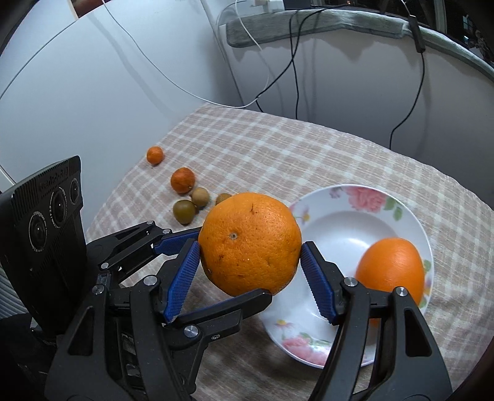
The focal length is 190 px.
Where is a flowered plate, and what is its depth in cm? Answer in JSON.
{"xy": [343, 219], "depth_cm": 18.3}
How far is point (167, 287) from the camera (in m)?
0.072
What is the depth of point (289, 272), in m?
0.106
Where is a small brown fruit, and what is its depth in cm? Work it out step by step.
Pixel: (182, 180)
Endpoints: (173, 189), (191, 171)
Apparent span = sqrt((191 - 173)**2 + (189 - 171)**2) = 25 px
True span ~ 3.9 cm
Distance from the camera = focal length * true span / apparent span = 190 * 3.9 / 25 = 29.6 cm
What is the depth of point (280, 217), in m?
0.113
